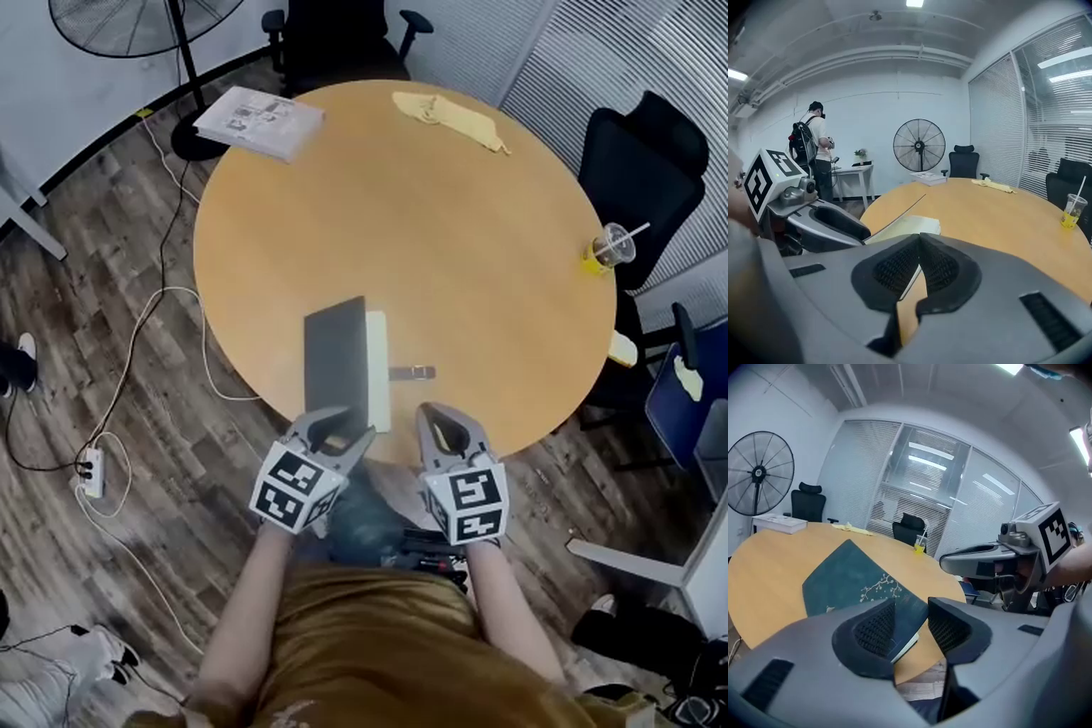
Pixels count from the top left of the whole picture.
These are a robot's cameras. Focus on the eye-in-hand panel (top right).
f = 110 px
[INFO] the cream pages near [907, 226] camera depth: 0.30 m
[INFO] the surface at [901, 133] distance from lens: 1.50 m
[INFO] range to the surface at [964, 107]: 1.76 m
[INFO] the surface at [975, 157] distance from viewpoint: 1.54 m
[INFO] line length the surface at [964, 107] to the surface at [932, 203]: 2.30 m
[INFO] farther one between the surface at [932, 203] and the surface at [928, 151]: The surface at [928, 151]
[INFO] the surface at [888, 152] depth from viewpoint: 2.00 m
